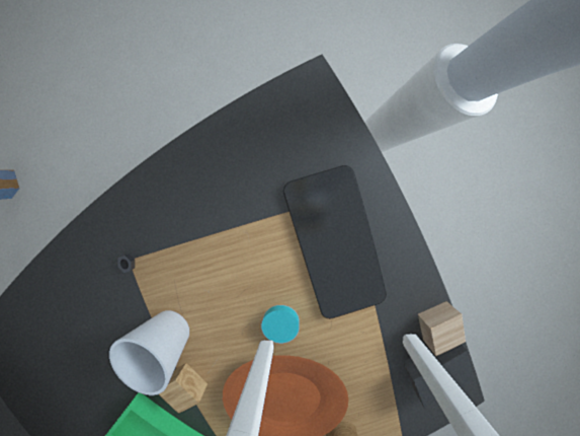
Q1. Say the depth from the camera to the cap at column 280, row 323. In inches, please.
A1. It's about 11.9 inches away.

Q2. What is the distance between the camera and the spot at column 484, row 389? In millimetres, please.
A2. About 1217 millimetres.

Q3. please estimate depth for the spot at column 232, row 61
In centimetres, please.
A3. Depth: 107.8 centimetres.

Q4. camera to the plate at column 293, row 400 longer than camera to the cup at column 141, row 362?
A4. Yes.

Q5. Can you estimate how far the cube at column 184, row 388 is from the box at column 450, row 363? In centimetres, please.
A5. Looks like 31.2 centimetres.

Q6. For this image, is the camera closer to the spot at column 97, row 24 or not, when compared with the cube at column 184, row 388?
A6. No.

